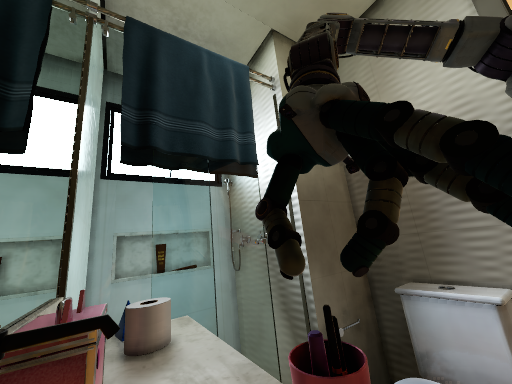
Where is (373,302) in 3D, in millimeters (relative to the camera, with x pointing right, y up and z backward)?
(717, -674, -1318)

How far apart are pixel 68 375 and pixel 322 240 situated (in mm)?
1153

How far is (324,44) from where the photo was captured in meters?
0.355

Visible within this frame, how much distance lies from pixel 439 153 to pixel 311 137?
162mm

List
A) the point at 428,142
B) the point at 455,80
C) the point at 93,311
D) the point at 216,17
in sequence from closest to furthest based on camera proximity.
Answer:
the point at 428,142, the point at 93,311, the point at 455,80, the point at 216,17

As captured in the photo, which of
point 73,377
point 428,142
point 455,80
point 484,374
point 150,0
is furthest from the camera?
point 150,0

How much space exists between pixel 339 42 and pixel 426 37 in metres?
0.235

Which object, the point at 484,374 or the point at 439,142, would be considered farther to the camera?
the point at 484,374

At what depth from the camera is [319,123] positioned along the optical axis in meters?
0.270

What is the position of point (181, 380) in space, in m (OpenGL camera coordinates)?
(-0.127, -0.323, -0.370)

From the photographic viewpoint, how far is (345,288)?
122.4 centimetres

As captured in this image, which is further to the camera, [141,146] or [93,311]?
[141,146]

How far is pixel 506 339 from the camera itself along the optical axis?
761 mm

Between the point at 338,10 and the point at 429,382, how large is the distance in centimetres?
201.8

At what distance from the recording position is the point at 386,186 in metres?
0.192

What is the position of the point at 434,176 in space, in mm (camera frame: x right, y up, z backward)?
(166, 14, -201)

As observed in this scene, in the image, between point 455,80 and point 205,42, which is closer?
point 455,80

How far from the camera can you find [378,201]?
0.191 meters

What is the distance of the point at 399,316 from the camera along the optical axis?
1.196m

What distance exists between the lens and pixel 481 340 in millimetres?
810

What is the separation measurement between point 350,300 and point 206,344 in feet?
3.287

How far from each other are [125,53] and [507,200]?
4.039 feet

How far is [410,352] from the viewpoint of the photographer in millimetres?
1144
